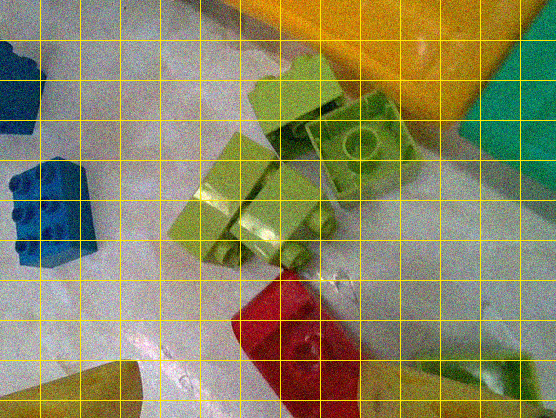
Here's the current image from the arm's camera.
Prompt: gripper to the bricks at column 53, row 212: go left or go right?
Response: The side of the gripper that the bricks at column 53, row 212 is on is the left.

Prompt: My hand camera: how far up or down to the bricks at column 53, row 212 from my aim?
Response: In the end effector frame, the vertical misalignment between the approach axis and the bricks at column 53, row 212 is 0.003 metres up.

